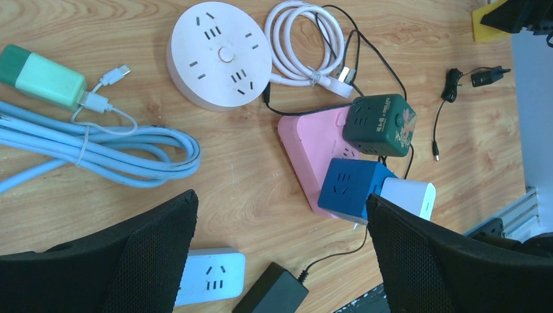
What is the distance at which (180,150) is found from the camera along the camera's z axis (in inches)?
10.80

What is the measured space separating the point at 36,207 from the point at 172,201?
0.579 feet

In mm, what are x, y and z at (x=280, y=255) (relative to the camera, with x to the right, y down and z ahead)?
(-1, 114, 332)

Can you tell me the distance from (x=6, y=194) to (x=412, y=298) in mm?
279

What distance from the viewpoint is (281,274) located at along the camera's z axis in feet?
0.979

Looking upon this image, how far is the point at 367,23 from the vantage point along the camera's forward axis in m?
0.406

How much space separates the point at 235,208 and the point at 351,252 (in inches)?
7.33

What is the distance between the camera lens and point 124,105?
251mm

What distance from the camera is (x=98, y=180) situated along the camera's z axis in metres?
0.241

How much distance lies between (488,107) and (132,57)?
26.00 inches

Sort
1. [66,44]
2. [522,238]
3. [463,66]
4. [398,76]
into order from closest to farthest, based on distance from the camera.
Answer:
1. [66,44]
2. [398,76]
3. [463,66]
4. [522,238]

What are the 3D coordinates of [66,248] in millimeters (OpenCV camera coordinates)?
(-57, 23, 73)

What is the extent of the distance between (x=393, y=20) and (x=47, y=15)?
43.2 cm

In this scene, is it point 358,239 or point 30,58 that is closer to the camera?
point 30,58

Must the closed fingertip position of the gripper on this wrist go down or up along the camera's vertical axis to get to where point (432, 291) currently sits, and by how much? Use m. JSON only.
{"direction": "down", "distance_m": 0.020}

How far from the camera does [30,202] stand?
0.715 ft

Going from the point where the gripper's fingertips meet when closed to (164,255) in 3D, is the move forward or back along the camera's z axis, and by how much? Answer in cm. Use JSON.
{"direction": "back", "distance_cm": 4.2}

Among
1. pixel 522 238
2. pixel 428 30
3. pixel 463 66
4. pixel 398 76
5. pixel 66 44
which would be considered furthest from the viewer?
pixel 522 238

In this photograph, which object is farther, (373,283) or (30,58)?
(373,283)

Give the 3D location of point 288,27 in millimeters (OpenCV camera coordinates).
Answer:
(8, -151, 322)

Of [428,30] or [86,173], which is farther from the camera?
[428,30]

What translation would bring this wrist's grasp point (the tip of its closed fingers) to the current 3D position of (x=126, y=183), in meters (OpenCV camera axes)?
(-0.125, 0.001, 0.077)

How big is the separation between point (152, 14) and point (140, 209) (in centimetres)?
18.3

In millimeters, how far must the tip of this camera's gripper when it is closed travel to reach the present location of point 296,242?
211

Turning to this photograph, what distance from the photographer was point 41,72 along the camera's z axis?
0.190 meters

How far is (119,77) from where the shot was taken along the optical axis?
0.799 feet

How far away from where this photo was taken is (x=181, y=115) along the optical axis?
27.6cm
